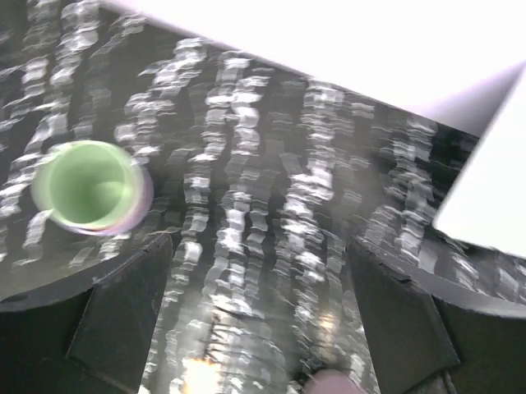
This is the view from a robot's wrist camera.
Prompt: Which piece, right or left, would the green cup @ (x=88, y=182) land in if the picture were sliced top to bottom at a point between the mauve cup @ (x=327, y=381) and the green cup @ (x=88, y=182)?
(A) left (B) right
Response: A

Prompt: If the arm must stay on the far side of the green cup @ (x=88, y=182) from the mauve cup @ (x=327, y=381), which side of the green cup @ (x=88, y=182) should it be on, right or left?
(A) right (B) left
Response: B

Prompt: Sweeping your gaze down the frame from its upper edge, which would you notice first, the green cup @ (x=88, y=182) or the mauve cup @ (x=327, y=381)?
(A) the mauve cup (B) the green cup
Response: B

